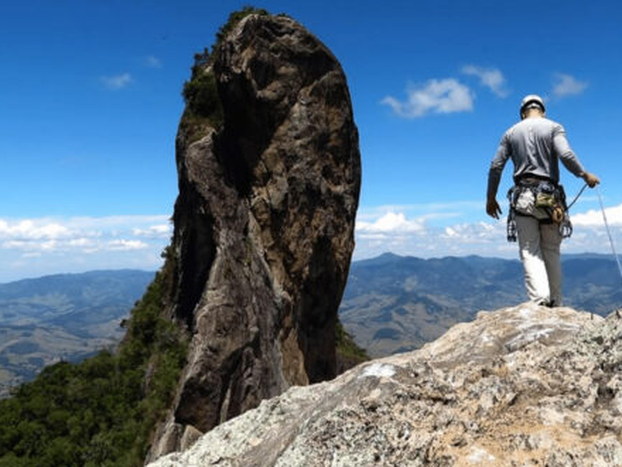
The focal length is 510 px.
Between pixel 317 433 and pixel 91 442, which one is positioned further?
pixel 91 442

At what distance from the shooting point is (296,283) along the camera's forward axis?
1309 inches

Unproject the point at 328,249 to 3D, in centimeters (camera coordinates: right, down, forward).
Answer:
(130, 110, 3527)

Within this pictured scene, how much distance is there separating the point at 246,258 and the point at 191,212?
5.08m

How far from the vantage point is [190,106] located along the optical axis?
36.5 m

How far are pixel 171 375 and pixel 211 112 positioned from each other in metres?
17.2

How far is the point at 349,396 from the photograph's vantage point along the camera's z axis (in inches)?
255

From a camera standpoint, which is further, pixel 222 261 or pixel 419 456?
pixel 222 261

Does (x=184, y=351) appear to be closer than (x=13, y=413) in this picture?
Yes

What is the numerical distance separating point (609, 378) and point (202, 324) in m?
23.5

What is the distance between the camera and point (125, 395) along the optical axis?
3245 cm

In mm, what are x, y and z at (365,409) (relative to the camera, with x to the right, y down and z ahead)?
(636, 2020, 5870)

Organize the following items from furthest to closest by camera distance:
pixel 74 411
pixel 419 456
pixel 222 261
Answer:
pixel 74 411 → pixel 222 261 → pixel 419 456

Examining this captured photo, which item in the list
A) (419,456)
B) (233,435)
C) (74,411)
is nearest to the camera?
(419,456)

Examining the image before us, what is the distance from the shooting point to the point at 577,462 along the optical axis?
4.49 metres

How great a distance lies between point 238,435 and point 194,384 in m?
19.1

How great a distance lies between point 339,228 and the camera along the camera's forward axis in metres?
35.8

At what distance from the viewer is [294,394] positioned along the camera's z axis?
840 centimetres

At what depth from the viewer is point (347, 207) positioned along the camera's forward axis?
118ft

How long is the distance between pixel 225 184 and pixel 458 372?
26.3 m

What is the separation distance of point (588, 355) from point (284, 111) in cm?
2828

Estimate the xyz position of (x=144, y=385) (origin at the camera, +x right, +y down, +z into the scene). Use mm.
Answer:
(-9427, 8778, 31274)

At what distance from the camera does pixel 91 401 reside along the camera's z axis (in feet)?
111
